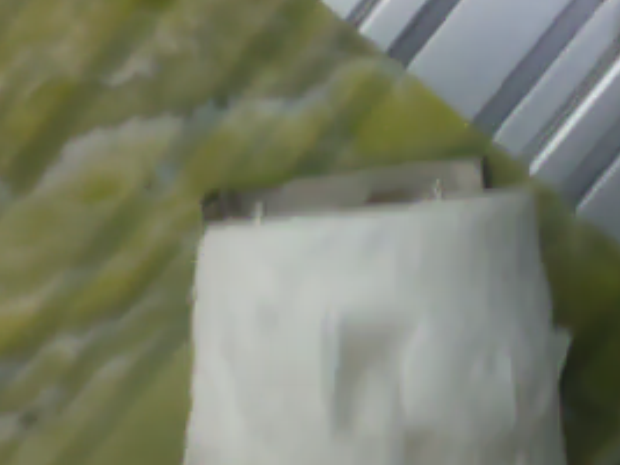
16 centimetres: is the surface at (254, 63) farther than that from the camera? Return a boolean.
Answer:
True
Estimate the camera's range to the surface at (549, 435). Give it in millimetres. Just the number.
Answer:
286
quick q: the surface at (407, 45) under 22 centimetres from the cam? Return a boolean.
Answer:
False
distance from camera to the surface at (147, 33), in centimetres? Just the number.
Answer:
37.4
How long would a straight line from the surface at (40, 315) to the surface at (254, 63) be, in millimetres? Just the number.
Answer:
119
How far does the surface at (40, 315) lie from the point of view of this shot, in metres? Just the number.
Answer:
0.389
